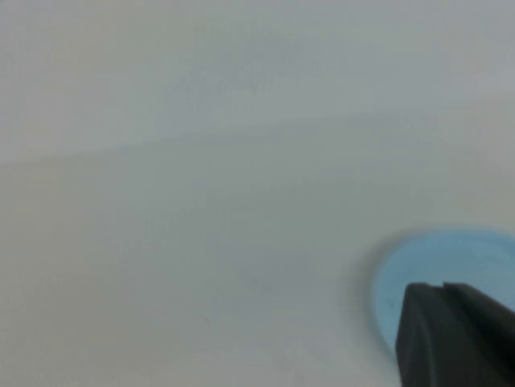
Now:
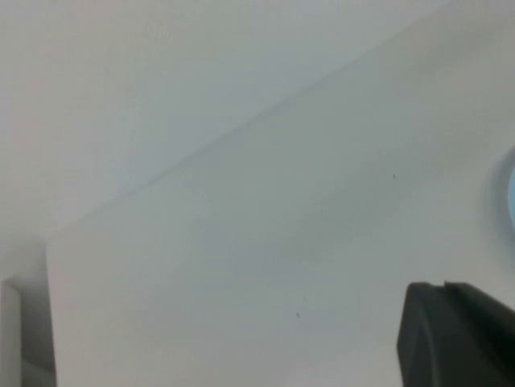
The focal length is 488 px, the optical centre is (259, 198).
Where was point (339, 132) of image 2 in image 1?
[311, 173]
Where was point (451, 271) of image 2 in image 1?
[373, 329]
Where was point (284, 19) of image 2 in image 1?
[300, 55]
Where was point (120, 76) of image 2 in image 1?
[132, 39]
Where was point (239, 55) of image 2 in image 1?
[248, 68]
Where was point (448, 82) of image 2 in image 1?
[419, 167]
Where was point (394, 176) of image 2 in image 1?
[348, 229]
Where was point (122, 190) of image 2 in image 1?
[84, 147]
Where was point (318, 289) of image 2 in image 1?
[246, 304]
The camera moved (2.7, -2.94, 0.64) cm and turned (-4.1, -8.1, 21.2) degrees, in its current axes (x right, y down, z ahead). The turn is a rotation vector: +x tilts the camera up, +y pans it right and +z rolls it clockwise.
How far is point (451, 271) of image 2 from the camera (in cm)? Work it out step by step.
In image 1: (373, 329)
Lens distortion: small
Corrected for the turn = (373, 329) rotated by (4.1, 8.1, -21.2) degrees = (481, 234)
Disparity in y = 234 - 271 = -37 px
Pixels from centre = 234 - 198 = 36 px
Depth = (focal length · move down - pixels from centre · move ahead) / disparity = (488 · (-2.94) - 36 · 0.64) / (-37) = (-1434.72 - 23.04) / (-37) = -1457.76 / (-37) = 39.4 cm
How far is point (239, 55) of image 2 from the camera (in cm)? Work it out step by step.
In image 1: (248, 68)
Lens distortion: small
Corrected for the turn = (248, 68) rotated by (4.1, 8.1, -21.2) degrees = (262, 31)
Disparity in y = 31 - 55 = -24 px
Pixels from centre = 31 - 198 = -167 px
Depth = (focal length · move down - pixels from centre · move ahead) / disparity = (488 · (-2.94) - (-167) · 0.64) / (-24) = (-1434.72 - (-106.88)) / (-24) = -1327.84 / (-24) = 55.3 cm
